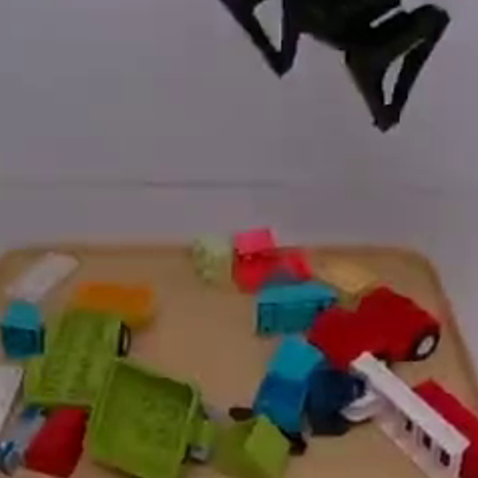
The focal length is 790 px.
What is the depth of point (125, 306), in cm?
61.2
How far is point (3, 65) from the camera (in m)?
0.769
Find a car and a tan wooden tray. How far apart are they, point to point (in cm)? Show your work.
Car: pixel (388, 328), depth ≈ 58.4 cm
Tan wooden tray: pixel (201, 342), depth ≈ 61.0 cm
Gap in the image plane ≈ 13.9 cm
Depth gap = 61.0 - 58.4 = 2.6 cm
Total distance = sqrt(gap in the image plane^2 + depth gap^2) = sqrt(13.9^2 + 2.6^2) = 14.1 cm
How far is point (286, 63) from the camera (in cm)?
55.5
